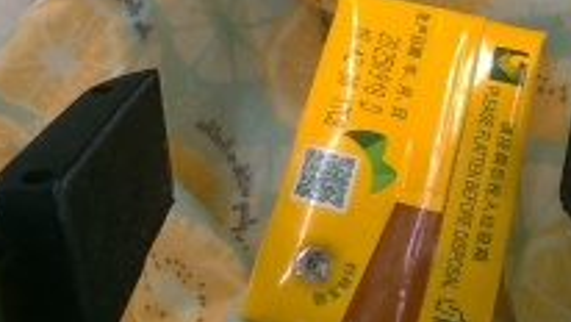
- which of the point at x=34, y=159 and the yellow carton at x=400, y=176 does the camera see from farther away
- The yellow carton at x=400, y=176 is further away.
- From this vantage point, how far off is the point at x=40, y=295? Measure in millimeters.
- It's roughly 80 mm from the lens.
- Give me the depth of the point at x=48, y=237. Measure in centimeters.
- About 7.7 cm from the camera.
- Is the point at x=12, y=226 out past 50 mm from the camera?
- Yes
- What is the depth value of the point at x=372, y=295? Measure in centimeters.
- Looks like 9.8 cm.
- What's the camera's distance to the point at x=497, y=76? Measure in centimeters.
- It's roughly 10.4 cm from the lens.
